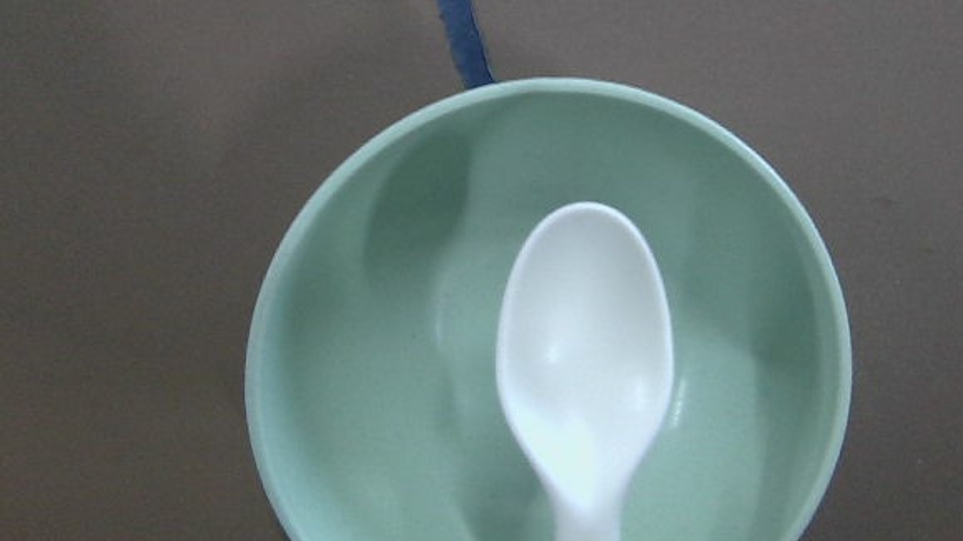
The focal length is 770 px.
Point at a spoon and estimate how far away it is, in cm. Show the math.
Pixel: (586, 333)
Opposite edges: (501, 401), (667, 401)
Size in the image = 667 − 501 = 166 px
Actual size ≈ 3.2 cm
Distance = focal length × actual size / size in the image = 770 × 3.2 / 166 = 14.8 cm
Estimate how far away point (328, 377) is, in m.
0.191
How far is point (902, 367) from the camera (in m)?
0.236
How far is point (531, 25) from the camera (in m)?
0.218
